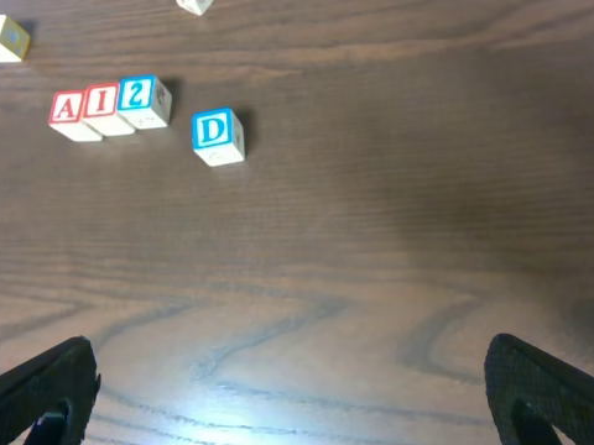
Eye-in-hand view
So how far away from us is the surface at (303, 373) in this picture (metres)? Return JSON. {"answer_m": 0.261}
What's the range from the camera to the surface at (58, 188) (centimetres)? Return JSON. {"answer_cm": 33.2}
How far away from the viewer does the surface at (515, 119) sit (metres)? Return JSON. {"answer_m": 0.277}
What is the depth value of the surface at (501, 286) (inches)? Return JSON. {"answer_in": 10.0}
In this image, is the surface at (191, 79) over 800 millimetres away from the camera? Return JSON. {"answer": false}
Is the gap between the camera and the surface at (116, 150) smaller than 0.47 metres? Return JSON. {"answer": true}
